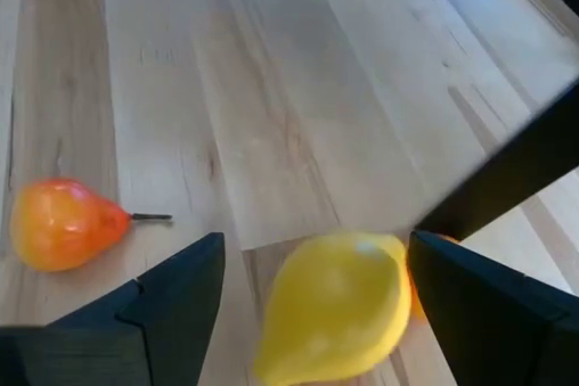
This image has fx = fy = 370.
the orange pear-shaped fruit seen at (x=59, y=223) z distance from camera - 12.1 cm
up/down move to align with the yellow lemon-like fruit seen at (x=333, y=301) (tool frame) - down 1.7 cm
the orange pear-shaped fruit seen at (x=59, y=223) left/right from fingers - left 8.6 cm
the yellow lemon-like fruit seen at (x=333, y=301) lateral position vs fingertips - right 0.3 cm
